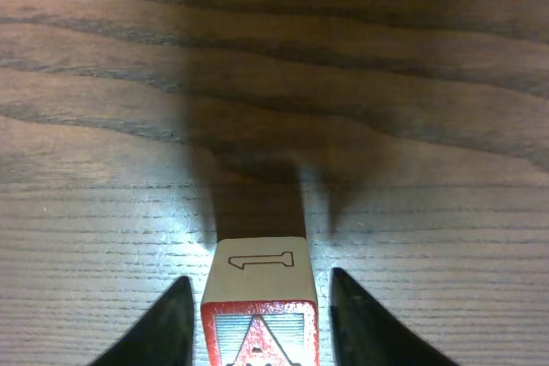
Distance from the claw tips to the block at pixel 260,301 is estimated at 15 millimeters.
